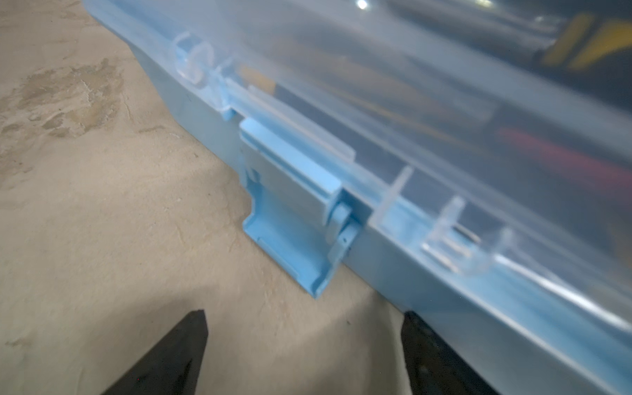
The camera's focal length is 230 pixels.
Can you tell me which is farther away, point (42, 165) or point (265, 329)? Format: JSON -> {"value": "point (42, 165)"}
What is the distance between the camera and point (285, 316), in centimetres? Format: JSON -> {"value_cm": 10.8}
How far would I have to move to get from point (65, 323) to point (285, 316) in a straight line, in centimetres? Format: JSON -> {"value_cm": 10.0}
